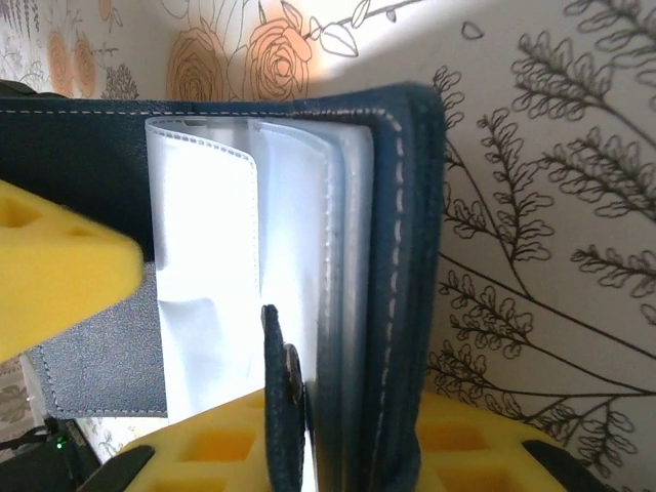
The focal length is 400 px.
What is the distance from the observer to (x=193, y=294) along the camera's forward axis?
4.82 inches

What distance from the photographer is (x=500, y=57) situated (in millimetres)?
65

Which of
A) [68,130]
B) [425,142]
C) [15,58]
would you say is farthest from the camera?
[15,58]

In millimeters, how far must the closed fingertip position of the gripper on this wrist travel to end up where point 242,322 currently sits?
42

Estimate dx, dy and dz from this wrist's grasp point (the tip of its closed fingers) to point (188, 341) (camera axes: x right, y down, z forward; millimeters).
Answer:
(-47, -5, 34)

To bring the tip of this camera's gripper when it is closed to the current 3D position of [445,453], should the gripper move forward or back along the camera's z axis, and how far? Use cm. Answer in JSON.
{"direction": "back", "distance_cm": 3.3}

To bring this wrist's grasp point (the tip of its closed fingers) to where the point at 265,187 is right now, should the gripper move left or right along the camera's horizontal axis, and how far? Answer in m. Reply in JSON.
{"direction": "left", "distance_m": 0.018}

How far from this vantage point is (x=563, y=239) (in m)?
0.06

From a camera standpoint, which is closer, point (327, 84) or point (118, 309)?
point (327, 84)

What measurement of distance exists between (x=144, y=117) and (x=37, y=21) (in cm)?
19.9

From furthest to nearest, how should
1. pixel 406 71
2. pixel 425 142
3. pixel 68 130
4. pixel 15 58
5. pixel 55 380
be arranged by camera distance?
pixel 15 58 → pixel 55 380 → pixel 68 130 → pixel 406 71 → pixel 425 142

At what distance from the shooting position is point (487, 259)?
0.242ft

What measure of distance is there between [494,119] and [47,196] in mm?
114

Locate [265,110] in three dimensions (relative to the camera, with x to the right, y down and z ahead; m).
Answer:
(-0.016, -0.034, 0.099)

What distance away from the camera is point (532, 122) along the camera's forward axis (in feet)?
0.21

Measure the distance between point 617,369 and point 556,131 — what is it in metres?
0.04

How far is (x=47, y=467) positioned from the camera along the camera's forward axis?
372 millimetres

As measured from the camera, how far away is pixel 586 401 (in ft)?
0.22

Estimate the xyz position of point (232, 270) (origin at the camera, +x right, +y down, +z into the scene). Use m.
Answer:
(-0.029, 0.007, 0.118)

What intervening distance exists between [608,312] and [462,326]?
0.03 meters

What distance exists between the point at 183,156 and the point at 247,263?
0.03m

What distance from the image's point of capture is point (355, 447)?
6.3 cm

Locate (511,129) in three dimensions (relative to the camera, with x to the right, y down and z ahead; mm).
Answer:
(30, -19, 66)

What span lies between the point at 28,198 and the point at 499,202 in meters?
0.11

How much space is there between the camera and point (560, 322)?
6.7 cm

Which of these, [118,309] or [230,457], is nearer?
[230,457]
